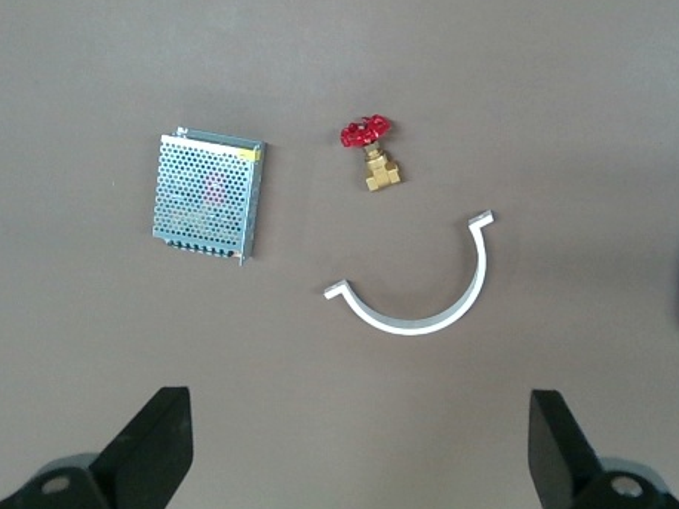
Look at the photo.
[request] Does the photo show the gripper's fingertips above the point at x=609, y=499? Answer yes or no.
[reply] Yes.
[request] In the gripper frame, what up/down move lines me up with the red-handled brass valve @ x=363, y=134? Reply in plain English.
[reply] The TCP, moving up or down in the gripper's own frame to center on the red-handled brass valve @ x=363, y=134, needs to go 9.5 cm up.
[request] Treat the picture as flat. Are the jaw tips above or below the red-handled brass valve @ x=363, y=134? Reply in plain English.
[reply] The jaw tips appear below the red-handled brass valve @ x=363, y=134 in the picture.
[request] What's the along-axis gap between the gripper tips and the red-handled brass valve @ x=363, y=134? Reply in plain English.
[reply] The forward distance from the fingertips along the tool axis to the red-handled brass valve @ x=363, y=134 is 41.7 cm.
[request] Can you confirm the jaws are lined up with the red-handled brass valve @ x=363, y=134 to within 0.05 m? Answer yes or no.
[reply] No
